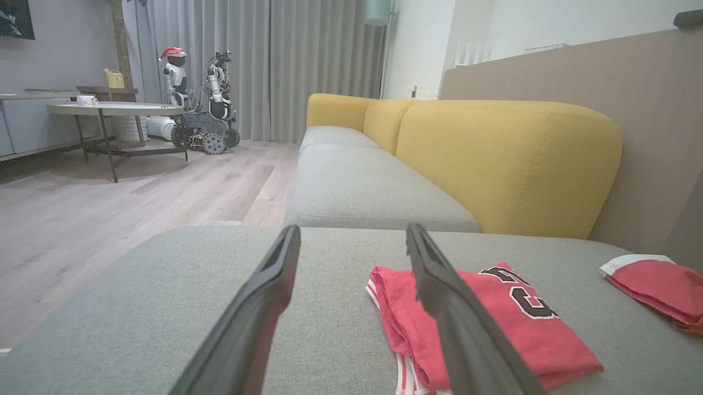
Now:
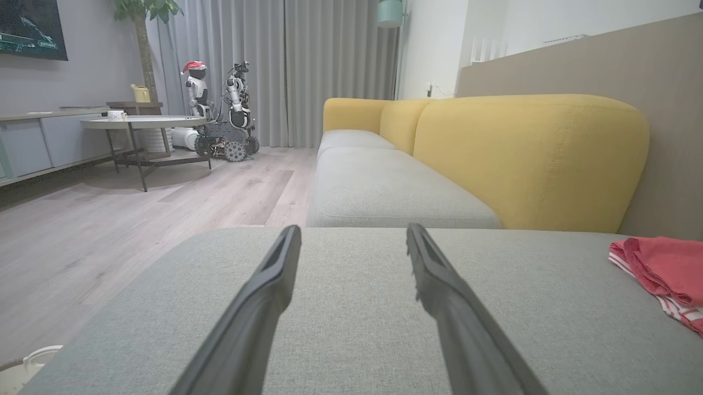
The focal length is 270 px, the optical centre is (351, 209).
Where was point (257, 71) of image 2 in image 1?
[239, 61]
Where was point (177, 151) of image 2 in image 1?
[152, 141]
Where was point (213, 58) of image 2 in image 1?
[193, 46]
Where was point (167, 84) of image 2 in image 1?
[144, 70]
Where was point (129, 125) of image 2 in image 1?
[100, 111]
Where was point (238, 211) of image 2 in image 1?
[214, 206]
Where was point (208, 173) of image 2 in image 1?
[184, 165]
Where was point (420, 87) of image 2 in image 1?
[405, 87]
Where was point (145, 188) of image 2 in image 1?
[115, 179]
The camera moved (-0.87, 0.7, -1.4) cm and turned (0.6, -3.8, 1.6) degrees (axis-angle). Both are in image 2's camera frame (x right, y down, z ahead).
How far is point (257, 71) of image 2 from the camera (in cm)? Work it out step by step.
Same point in image 1: (239, 61)
Lens distortion: small
With the camera's turn undone = (239, 61) rotated by (-0.6, 3.8, -1.6) degrees = (256, 71)
Parallax in x = 256 − 257 = -1 px, too small to triangulate
Estimated depth ≈ 338.9 cm
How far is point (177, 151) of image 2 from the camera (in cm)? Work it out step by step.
Same point in image 1: (152, 141)
Lens distortion: small
With the camera's turn undone = (152, 141) rotated by (-0.6, 3.8, -1.6) degrees = (177, 152)
Parallax in y = 152 − 151 = 1 px, too small to triangulate
Estimated depth ≈ 303.3 cm
